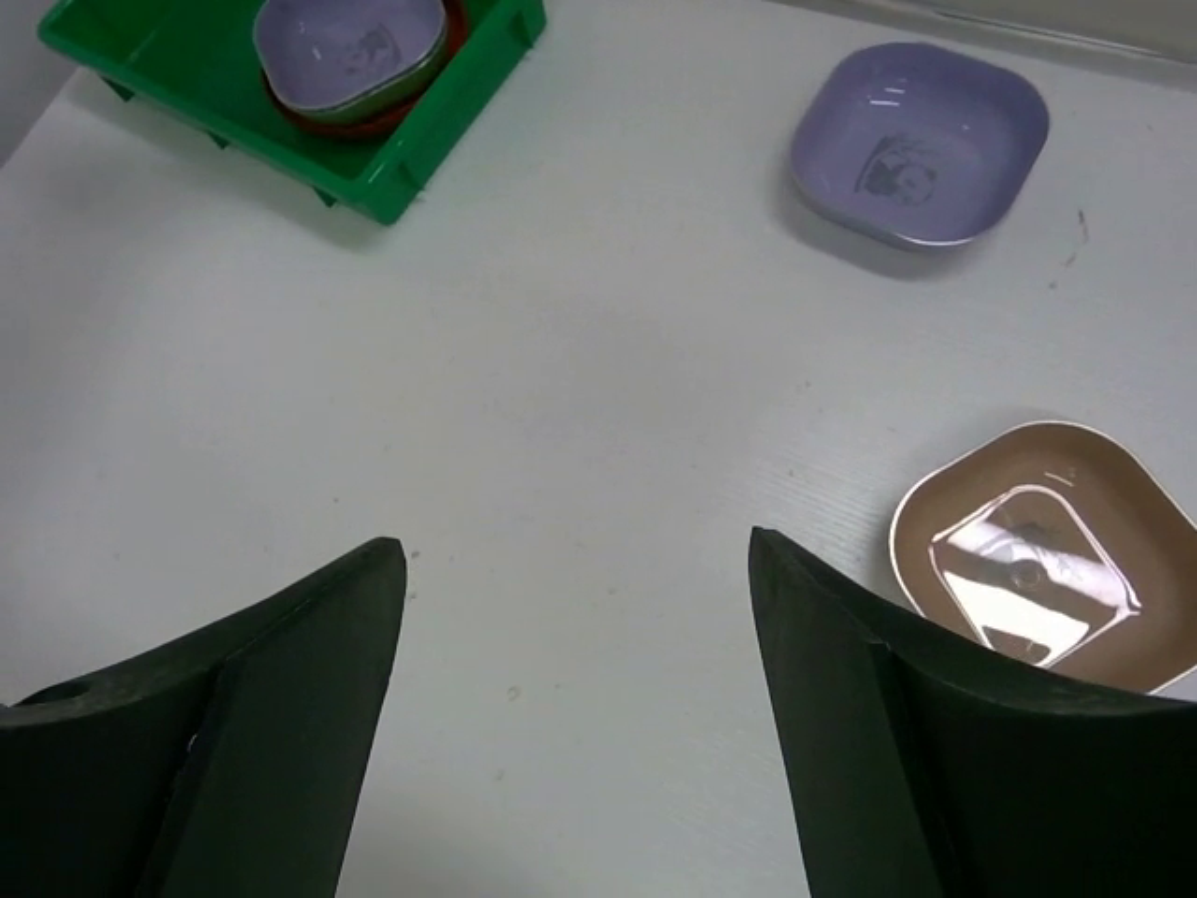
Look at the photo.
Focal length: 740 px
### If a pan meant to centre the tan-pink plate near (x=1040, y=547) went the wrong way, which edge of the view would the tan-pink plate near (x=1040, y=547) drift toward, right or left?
right

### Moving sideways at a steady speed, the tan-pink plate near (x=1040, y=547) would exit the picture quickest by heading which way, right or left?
right

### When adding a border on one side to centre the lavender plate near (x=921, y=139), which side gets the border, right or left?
right

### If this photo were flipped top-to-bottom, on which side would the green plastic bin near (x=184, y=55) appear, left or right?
left

